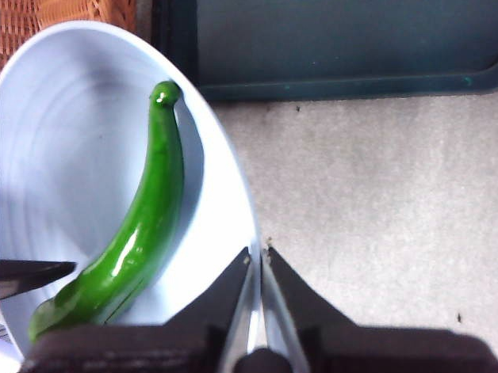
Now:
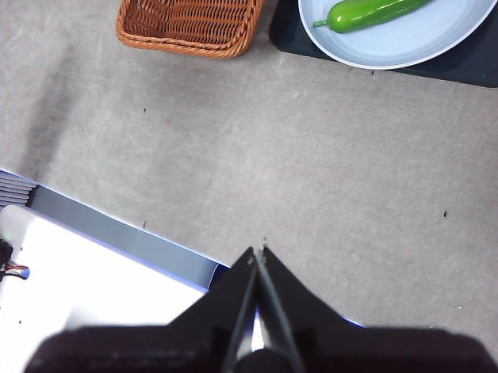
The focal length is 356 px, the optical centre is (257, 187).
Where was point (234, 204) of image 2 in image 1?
hidden
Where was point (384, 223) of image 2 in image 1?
hidden
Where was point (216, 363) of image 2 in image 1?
on the gripper
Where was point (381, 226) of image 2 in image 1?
hidden
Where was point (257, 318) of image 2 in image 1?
moved
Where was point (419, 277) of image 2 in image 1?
out of view
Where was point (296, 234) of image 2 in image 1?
hidden
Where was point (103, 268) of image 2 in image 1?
out of view
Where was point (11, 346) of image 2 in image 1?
out of view
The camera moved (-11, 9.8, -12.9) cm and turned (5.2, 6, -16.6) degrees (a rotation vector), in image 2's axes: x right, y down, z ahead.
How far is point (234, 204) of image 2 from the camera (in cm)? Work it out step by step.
Match in image 1: hidden, so can't triangulate
Depth ≈ 42.0 cm
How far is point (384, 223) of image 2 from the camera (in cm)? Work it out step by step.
Match in image 1: hidden, so can't triangulate
Depth ≈ 35.7 cm
